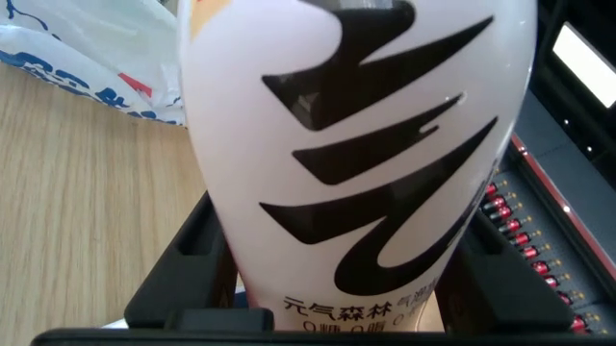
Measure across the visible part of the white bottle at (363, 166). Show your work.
Real size: about 5.9 cm
Endpoints: (200, 166), (494, 166)
Apparent size = 494 - 200 = 294 px
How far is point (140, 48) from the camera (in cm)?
19.9
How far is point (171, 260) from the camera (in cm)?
7.6
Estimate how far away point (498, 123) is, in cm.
5.6
